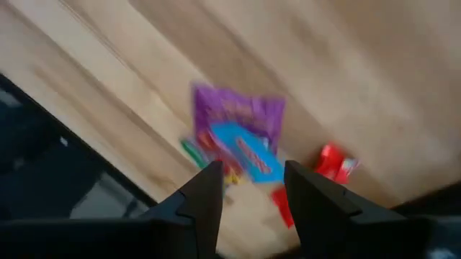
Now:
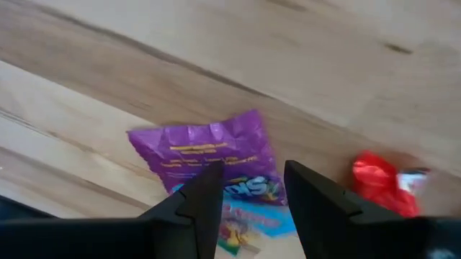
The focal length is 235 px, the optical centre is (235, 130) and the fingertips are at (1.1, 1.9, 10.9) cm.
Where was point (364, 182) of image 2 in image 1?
[325, 158]
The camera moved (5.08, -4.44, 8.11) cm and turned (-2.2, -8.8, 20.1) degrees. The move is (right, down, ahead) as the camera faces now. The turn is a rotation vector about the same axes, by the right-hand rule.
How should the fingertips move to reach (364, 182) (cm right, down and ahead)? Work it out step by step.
In image 1: (325, 158)
Lens distortion: small
Without the rotation = (325, 158) rotated by (2.2, 8.8, -20.1) degrees = (371, 109)
Parallax in y = 109 − 182 = -73 px
Pixels from centre = 109 − 130 = -21 px
Depth = (focal length × move down − pixels from centre × move ahead) ÷ parallax = (235 × (-4.44) − (-21) × 8.11) ÷ (-73) = (-1043.4 − (-170.31)) ÷ (-73) = -873.09 ÷ (-73) = 12.0 cm
Right of the camera = (x − centre x) × depth ÷ focal length = (364 − 235) × 12.0 ÷ 235 = 6.6 cm
Down from the camera = (y − centre y) × depth ÷ focal length = (182 − 130) × 12.0 ÷ 235 = 2.7 cm
Offset = (right, down, depth) − fingertips = (6.6, 2.7, 12.0) − (1.1, 1.9, 10.9) = (5.5, 0.8, 1.1) cm
Between the fingers? no
